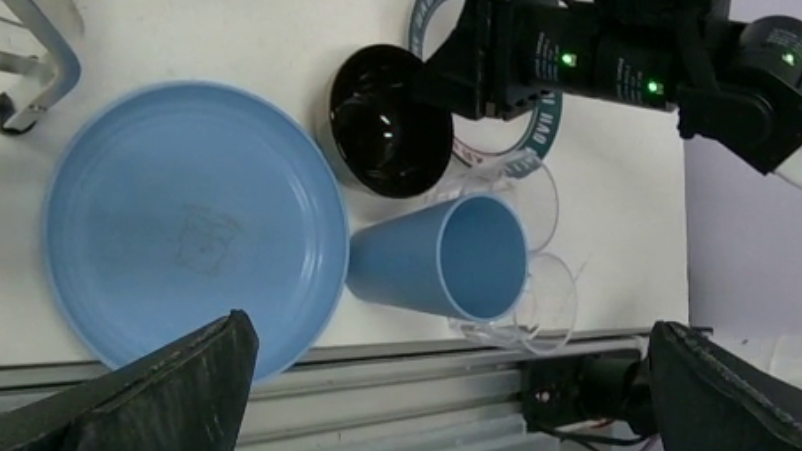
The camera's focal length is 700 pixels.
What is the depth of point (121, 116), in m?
0.413
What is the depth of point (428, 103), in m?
0.531
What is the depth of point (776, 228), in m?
0.885
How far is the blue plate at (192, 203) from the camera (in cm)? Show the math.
True size ≈ 19.4 cm
Edge pixels: (43, 214), (349, 241)
Size in pixels = √((349 - 43)² + (241 - 214)²) = 307 px
Distance from the camera = focal length · true size / size in pixels = 700 · 19.4 / 307 = 44.2 cm
